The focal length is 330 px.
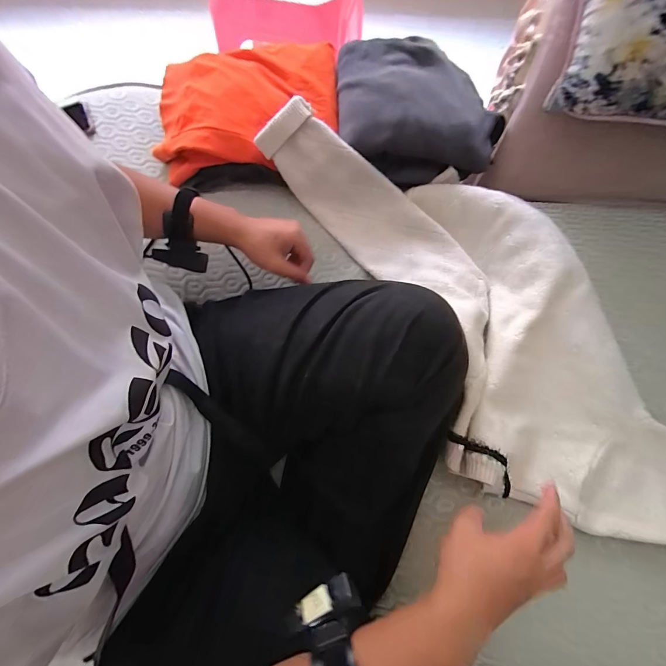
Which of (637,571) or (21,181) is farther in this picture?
(637,571)

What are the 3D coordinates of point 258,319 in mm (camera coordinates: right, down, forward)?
(-91, -17, 404)

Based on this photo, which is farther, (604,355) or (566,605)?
(604,355)

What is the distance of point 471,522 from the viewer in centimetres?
31.9

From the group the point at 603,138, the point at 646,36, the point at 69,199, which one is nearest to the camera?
the point at 69,199

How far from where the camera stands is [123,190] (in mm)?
264

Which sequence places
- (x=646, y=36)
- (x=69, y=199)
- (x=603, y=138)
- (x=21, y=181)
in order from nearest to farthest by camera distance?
(x=21, y=181), (x=69, y=199), (x=646, y=36), (x=603, y=138)

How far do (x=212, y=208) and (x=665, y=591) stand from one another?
2.519ft

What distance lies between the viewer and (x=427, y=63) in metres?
0.554

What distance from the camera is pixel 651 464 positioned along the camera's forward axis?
45.1cm

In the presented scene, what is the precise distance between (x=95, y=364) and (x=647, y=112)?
2.313ft

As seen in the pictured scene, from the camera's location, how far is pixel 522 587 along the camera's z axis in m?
0.283

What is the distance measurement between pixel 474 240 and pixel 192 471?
0.524m

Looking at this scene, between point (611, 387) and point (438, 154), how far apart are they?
0.435 meters

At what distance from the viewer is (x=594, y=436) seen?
1.518ft

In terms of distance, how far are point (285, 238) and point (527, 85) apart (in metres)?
0.505

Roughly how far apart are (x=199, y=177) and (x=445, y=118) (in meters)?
0.414

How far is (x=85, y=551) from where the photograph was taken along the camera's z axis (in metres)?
0.201

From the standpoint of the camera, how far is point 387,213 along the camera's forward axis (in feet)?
1.807

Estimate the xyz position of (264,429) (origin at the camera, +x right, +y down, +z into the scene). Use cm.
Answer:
(-8.4, 11.9, 40.4)

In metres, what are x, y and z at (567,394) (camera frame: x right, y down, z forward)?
(0.338, 0.089, 0.475)

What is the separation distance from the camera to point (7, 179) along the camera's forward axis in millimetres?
176

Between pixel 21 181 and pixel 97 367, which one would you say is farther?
pixel 97 367
